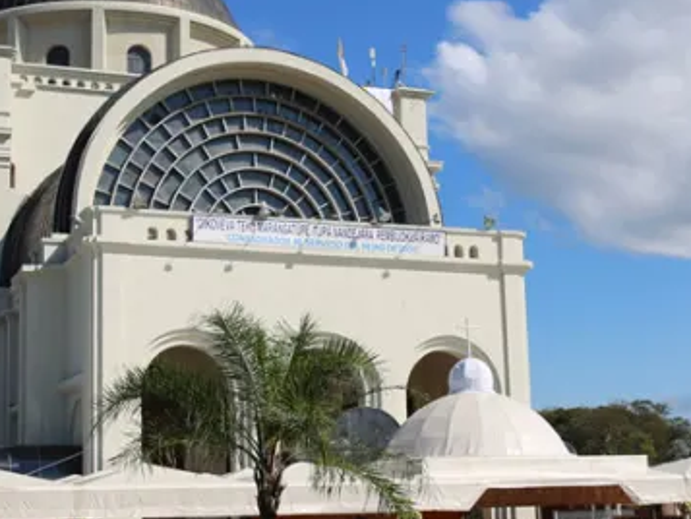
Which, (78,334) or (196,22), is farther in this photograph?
(196,22)

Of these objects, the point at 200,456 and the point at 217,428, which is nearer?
the point at 217,428

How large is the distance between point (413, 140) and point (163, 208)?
8.81m

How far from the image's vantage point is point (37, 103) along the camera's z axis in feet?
129

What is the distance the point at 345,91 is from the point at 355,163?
6.96 feet

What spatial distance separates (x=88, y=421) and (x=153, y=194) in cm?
741

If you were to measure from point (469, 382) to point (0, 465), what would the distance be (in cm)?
1018

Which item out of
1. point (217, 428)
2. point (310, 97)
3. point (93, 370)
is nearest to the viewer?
point (217, 428)

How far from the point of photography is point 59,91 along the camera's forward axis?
3960 centimetres

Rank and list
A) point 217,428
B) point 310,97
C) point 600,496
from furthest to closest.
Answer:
point 310,97 > point 600,496 > point 217,428

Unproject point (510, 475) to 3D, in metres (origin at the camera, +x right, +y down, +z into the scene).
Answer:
(2.80, 3.68, 23.12)

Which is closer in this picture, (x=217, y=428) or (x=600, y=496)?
(x=217, y=428)

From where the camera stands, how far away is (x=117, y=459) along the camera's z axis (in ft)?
63.5

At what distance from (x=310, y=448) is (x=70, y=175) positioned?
16.9m

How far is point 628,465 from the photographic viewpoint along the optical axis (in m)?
25.2

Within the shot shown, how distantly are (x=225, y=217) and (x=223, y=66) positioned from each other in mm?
6099

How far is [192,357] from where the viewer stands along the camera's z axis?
3240 cm

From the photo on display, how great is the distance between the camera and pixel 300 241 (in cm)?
3107

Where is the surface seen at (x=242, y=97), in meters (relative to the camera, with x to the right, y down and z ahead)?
(-2.76, -4.35, 35.77)

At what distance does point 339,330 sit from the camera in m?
31.1

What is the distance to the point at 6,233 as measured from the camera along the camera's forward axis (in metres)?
37.2

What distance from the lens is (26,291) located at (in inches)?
1249

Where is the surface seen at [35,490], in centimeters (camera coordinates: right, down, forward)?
(-455, 340, 1954)
